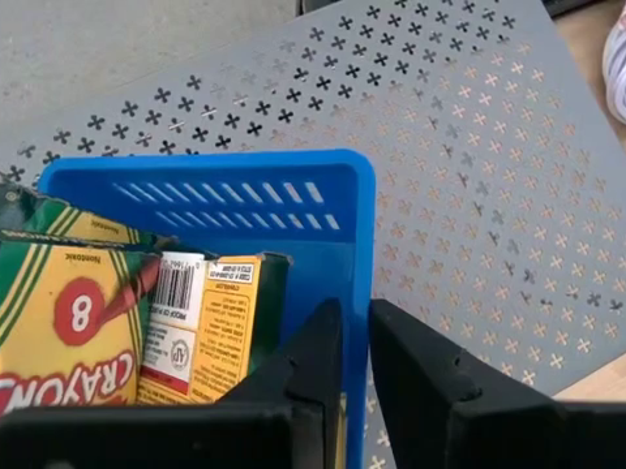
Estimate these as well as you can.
- Could you figure out which of the spot at x=466, y=162 and the basket held yellow crayon packs seen at x=68, y=331 is farther away?
- The spot at x=466, y=162.
- If you stretched a string from the basket held yellow crayon packs seen at x=68, y=331 straight to the spot at x=38, y=81, how long would it be?
- 1.218 m.
- Is the blue basket seen at x=269, y=214 in excess of 0.057 m from the lens?
- Yes.
- Please compare the spot at x=494, y=30 and the spot at x=348, y=377 and say which is nearer to the camera.
- The spot at x=348, y=377.
- i need the depth for the spot at x=519, y=258
- 0.193 m.
- Which one's further back, the spot at x=290, y=224 or the spot at x=38, y=81?
- The spot at x=38, y=81.
- What's the length of the vector from the spot at x=466, y=162 to the blue basket seen at x=269, y=214?
- 0.109 m.
- How far back from the lens is the spot at x=544, y=323?
- 0.189 m.
